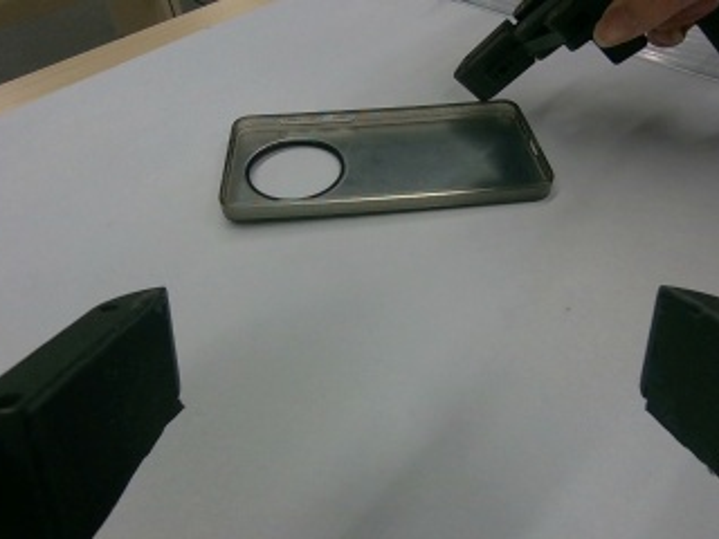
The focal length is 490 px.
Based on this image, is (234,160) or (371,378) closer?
(371,378)

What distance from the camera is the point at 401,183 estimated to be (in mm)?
250

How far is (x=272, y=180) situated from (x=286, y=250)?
0.053m

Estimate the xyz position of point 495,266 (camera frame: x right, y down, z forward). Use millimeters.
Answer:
(60, -1, 214)

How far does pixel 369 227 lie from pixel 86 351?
174 millimetres

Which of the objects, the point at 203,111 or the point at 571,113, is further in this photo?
the point at 203,111

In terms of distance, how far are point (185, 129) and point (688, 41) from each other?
344mm

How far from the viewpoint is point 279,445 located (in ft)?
0.547

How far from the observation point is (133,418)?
0.077m

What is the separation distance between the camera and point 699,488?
0.486 ft

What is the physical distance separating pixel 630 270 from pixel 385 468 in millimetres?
136

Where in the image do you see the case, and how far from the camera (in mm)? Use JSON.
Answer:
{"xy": [401, 158], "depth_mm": 263}

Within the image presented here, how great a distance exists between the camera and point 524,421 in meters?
0.166

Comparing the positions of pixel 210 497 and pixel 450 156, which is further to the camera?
pixel 450 156

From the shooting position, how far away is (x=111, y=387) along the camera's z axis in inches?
2.83

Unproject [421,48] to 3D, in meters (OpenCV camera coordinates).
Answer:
(0.045, -0.160, 0.352)

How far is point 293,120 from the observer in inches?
11.48

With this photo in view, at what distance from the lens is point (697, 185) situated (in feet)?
0.792
